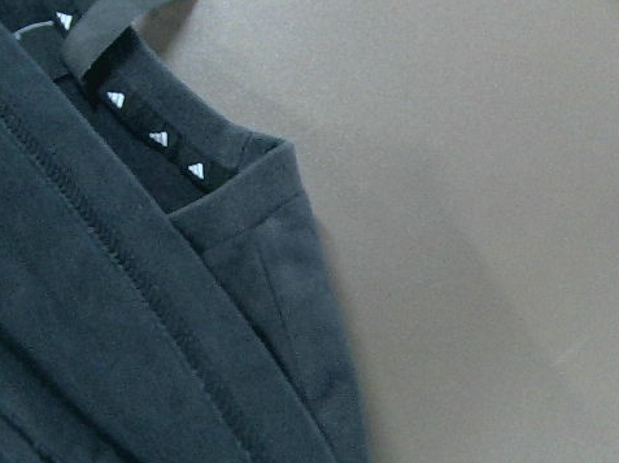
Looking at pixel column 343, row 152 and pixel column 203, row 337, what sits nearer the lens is pixel column 203, row 337.
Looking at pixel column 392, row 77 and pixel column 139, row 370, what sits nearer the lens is pixel column 139, row 370.
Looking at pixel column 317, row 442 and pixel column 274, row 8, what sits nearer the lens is pixel column 317, row 442.
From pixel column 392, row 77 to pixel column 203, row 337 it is 0.112 m.
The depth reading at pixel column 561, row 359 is 0.203 m.
